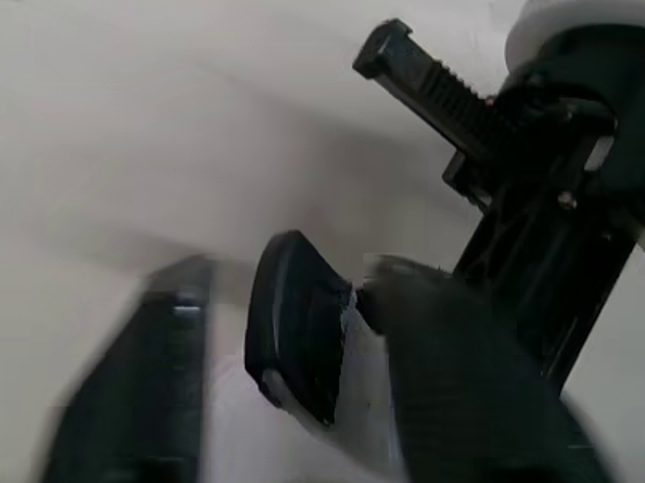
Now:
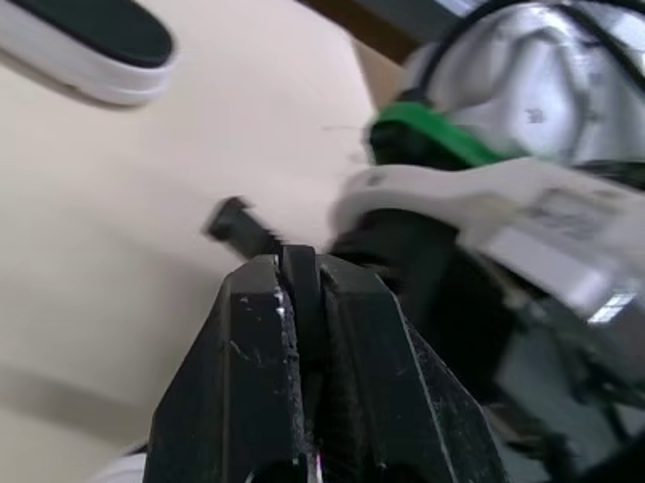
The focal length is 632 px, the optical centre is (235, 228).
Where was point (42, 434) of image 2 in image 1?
hidden
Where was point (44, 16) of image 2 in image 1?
out of view
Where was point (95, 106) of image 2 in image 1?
out of view
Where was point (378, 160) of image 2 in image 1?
out of view
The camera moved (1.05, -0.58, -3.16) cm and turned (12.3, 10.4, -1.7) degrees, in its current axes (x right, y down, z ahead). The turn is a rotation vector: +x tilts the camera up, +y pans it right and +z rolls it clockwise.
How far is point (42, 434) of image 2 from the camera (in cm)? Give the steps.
Same point in image 1: hidden, so can't triangulate
Depth ≈ 18.0 cm
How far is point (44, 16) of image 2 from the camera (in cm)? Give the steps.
Same point in image 1: out of view, so can't triangulate
Depth ≈ 28.7 cm
